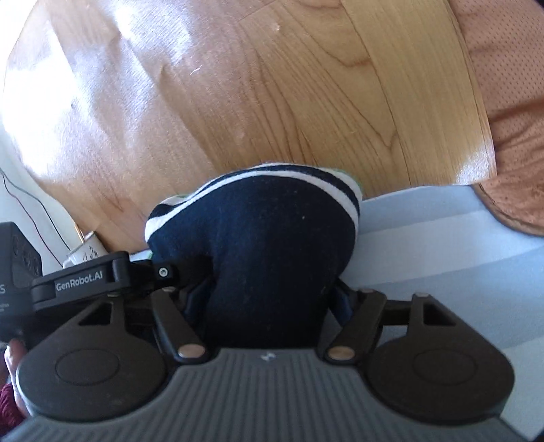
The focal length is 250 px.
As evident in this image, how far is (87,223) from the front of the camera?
40.3 centimetres

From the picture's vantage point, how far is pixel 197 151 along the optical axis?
247mm

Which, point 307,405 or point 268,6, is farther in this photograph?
point 268,6

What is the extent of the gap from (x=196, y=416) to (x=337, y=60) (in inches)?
8.32

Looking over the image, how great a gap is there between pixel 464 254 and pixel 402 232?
46 mm

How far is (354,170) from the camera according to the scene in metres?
0.21

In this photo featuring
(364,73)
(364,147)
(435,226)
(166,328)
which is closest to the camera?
(166,328)

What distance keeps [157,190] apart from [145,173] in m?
0.03

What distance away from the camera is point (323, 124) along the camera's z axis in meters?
0.20

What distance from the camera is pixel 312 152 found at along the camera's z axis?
21.4 centimetres

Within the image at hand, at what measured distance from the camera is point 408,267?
0.368 feet

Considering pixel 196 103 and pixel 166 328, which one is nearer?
pixel 166 328

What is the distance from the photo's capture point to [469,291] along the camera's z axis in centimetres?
7.8

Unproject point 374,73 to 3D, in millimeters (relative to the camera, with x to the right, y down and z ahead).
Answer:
(79, -111, 156)

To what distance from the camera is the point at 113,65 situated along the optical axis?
20.8 cm

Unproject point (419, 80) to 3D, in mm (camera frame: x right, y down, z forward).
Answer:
(113, -105, 145)

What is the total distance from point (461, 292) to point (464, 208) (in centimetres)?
6.9

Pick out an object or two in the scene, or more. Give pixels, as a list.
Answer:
- salmon-pink cushion (510, 102)
- garment (265, 238)
